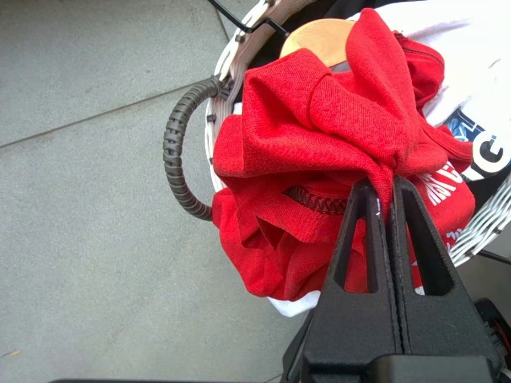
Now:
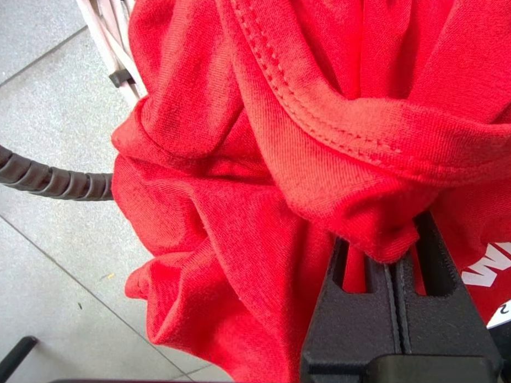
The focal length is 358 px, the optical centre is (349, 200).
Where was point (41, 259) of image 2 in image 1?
out of view
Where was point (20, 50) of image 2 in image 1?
[13, 131]
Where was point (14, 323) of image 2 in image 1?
out of view
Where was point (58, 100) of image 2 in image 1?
[32, 172]
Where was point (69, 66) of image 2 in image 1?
[56, 148]
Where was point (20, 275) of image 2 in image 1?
out of view
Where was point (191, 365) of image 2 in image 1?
out of view
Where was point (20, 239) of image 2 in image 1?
out of view
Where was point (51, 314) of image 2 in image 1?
out of view
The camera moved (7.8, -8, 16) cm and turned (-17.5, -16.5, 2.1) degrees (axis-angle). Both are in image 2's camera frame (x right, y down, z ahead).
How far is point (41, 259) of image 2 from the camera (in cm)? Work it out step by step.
In image 1: out of view, so can't triangulate
Estimated depth ≈ 65.2 cm
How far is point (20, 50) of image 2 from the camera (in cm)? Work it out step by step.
In image 1: (13, 131)
Lens distortion: small
Without the rotation = (13, 131) rotated by (17.5, 16.5, -2.1) degrees = (145, 43)
Shift in x = 145 - 20 = 125 px
Pixels from centre = 145 - 349 = -204 px
Depth = (focal length × move right - pixels from centre × move ahead) / shift = (358 × 7.8 - (-204) × 16) / 125 = (2792.4 - (-3264)) / 125 = 6056.4 / 125 = 48.5 cm
